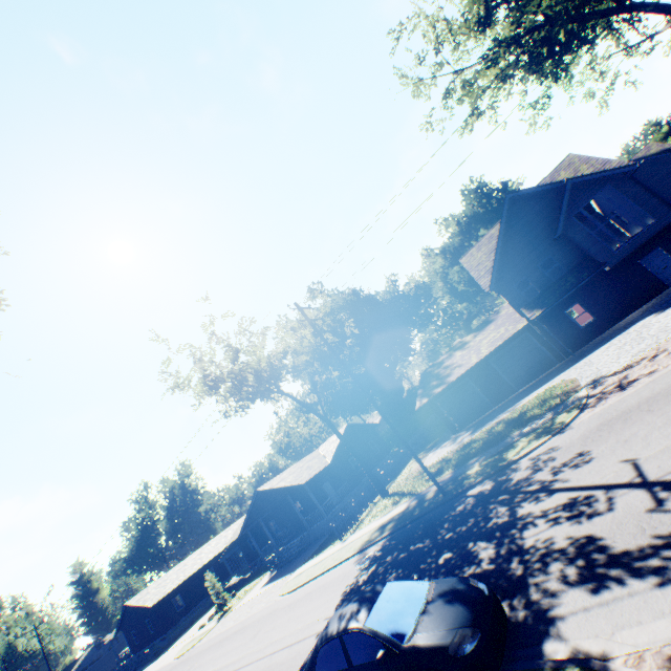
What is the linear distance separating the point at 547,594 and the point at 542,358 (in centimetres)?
2115

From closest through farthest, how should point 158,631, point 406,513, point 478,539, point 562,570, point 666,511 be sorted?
1. point 666,511
2. point 562,570
3. point 478,539
4. point 406,513
5. point 158,631

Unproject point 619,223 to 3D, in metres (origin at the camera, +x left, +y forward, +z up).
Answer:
(-23.71, 28.05, 9.33)

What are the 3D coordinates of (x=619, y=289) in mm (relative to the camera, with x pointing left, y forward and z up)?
(-18227, 21562, 2931)

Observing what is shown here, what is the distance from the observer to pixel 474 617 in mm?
5738

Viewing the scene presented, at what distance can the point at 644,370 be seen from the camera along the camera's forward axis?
12.0 m

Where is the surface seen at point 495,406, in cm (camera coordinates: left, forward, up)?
(-1232, 2586, -545)

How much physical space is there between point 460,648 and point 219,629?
27794mm

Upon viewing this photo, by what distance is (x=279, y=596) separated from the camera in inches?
828

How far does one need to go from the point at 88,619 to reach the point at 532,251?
113 metres

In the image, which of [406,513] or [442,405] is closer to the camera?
[406,513]

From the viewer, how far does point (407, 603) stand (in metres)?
6.70

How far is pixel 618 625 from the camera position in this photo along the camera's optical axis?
191 inches

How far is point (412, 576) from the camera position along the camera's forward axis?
10.8 m

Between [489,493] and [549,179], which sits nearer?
[489,493]

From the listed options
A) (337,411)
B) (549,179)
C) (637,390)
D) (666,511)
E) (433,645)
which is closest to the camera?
(433,645)

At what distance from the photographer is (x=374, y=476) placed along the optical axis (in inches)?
1015

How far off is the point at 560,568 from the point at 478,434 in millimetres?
15741

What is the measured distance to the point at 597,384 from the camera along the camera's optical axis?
564 inches

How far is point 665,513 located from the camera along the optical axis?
5992 mm

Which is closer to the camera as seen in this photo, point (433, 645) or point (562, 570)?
point (433, 645)

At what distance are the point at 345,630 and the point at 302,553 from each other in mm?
26075

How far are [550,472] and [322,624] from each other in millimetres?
9865
